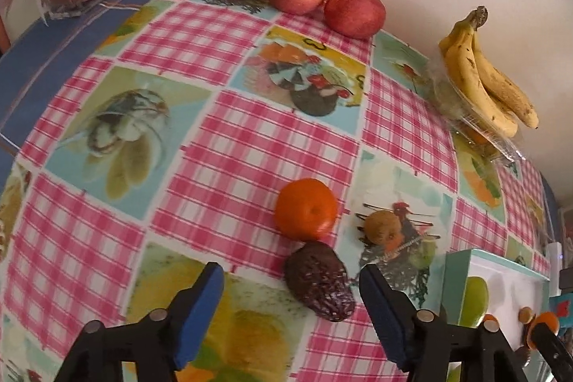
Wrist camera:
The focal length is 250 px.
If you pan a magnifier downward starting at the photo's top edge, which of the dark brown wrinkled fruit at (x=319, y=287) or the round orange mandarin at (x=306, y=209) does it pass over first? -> The round orange mandarin
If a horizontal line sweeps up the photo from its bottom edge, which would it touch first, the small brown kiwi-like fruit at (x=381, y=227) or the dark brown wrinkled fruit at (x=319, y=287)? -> The dark brown wrinkled fruit
